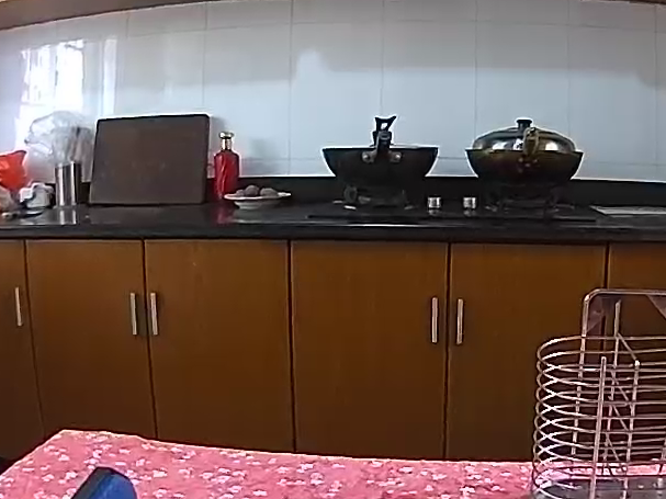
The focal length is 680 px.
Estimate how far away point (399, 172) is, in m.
1.753
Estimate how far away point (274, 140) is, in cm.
211.0
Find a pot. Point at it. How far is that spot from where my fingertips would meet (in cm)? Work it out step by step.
Where the fingertips would meet: at (419, 451), depth ≈ 13.1 cm
Pot: at (522, 154), depth ≈ 172.9 cm
Ahead = object depth - fingertip depth = 172.9 - 13.1 = 159.8 cm
Right of the fingertips ≈ 26.6 cm
Down from the fingertips ≈ -34.9 cm
Total distance = √(ahead² + right² + down²) = √(159.8² + 26.6² + (-34.9)²) = 165.7 cm
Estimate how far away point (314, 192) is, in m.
2.117
